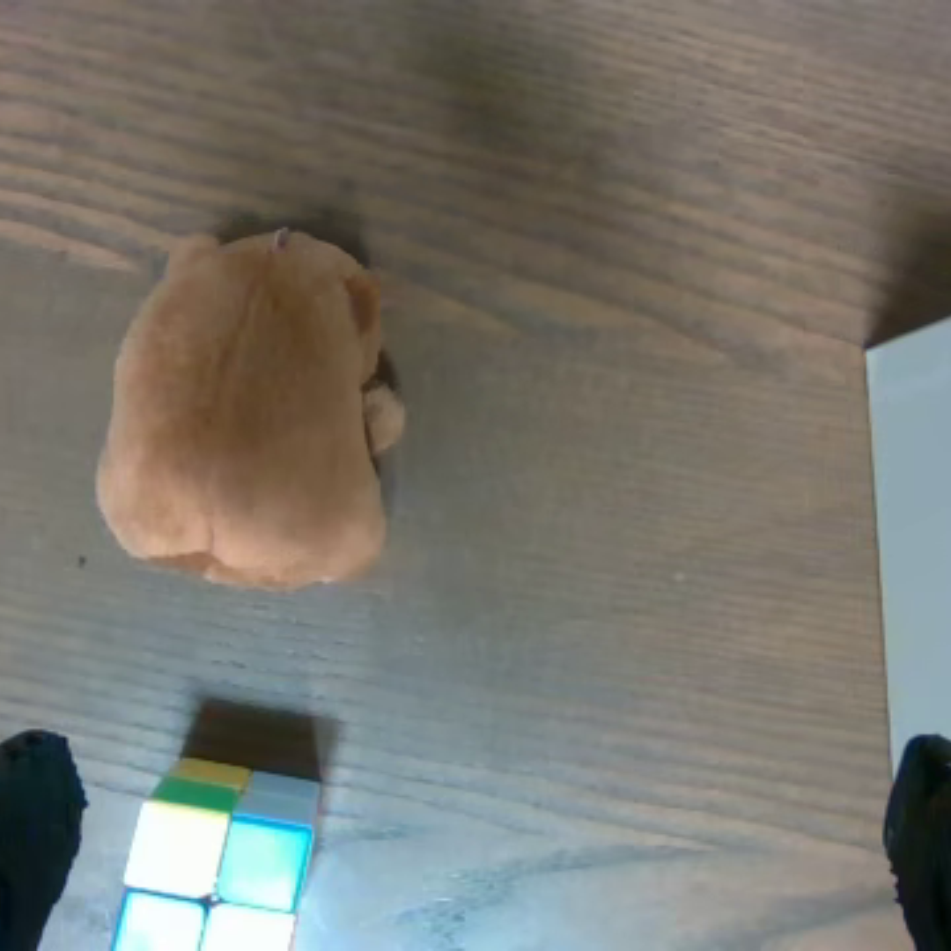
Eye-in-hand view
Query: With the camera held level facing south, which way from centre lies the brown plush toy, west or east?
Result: east
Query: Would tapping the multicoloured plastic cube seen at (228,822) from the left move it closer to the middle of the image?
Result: yes
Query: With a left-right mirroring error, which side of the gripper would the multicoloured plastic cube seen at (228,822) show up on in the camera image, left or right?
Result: right
